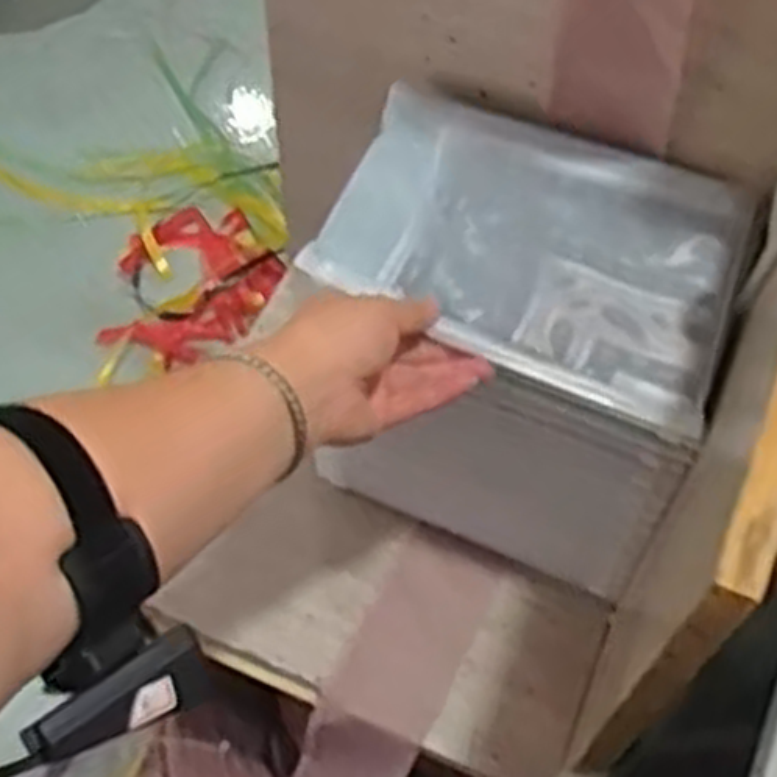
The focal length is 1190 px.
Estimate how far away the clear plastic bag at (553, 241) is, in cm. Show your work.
Edges: (353, 171), (724, 334)
True span ≈ 22.3 cm
Span in pixels = √((724 - 353)² + (334 - 171)²) = 405 px
Depth = focal length · true span / span in pixels = 1190 · 22.3 / 405 = 65.5 cm
